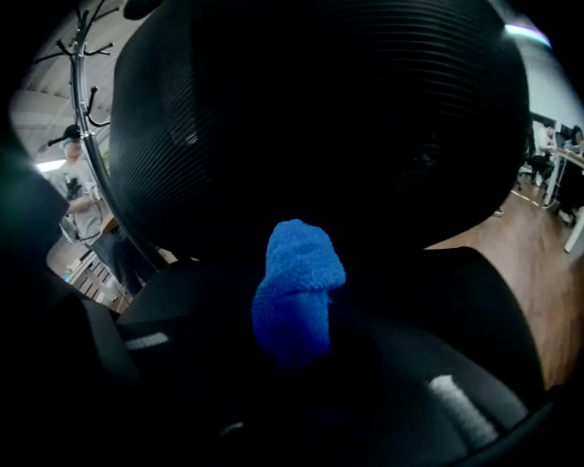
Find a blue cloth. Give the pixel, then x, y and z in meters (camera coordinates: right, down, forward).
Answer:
(297, 285), at (0.002, 0.028, 0.071)

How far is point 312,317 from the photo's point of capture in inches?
2.71

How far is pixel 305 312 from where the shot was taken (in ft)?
0.228

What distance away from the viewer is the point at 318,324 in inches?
2.68

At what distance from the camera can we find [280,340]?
6.4cm

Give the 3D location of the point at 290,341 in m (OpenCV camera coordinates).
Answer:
(-0.002, 0.059, 0.063)

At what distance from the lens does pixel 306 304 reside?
7.1 cm

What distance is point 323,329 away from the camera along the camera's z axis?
0.068 meters

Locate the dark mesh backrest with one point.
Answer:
[348, 119]

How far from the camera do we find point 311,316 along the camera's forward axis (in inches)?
2.71

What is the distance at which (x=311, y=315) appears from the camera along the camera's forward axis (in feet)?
0.228
